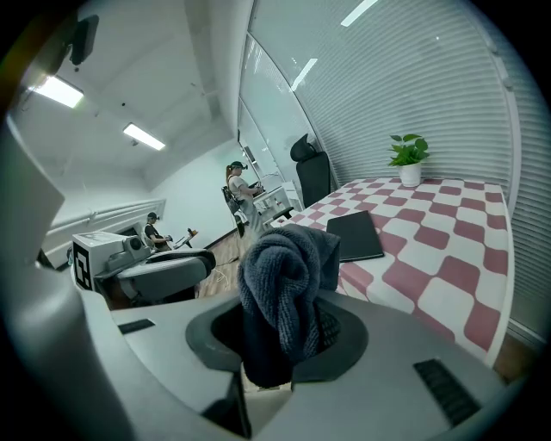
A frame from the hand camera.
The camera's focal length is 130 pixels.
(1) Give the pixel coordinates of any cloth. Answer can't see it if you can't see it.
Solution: (283, 276)
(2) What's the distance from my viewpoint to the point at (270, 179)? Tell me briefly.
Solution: 200 cm or so.
